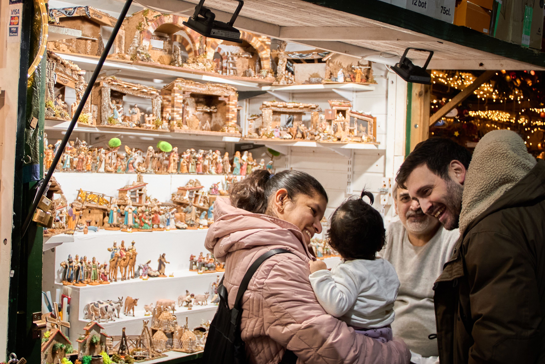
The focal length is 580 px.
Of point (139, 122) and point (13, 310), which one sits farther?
point (139, 122)

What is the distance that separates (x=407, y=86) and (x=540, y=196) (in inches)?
137

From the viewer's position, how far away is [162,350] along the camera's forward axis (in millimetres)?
3277

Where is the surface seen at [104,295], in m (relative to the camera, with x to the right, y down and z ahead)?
(-1.07, 0.72, 3.61)

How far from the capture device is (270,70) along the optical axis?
5111mm

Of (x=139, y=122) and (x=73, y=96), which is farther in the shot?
(x=139, y=122)

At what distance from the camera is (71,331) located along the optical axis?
11.1ft

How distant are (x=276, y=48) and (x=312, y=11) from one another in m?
2.75

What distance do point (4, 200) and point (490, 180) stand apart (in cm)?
189

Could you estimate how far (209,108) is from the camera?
4924 mm

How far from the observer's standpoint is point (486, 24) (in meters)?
3.50

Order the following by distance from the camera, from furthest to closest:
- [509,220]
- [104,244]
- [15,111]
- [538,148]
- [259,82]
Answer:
[538,148] > [259,82] > [104,244] > [15,111] > [509,220]

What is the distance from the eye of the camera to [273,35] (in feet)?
10.1

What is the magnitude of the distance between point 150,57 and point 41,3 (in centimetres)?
186

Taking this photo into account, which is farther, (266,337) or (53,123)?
(53,123)

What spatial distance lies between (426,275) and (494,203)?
2.77 ft

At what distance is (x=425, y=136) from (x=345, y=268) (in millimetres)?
3225

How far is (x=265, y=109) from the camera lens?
5177mm

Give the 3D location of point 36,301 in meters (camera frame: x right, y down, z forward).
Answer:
(-1.03, 0.52, 2.46)

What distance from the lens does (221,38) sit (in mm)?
2301

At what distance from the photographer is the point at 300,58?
532cm

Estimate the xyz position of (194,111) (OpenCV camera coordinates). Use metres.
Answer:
(-0.66, -0.59, 4.77)

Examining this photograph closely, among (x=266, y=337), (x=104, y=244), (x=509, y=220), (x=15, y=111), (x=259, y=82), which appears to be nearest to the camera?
(x=509, y=220)
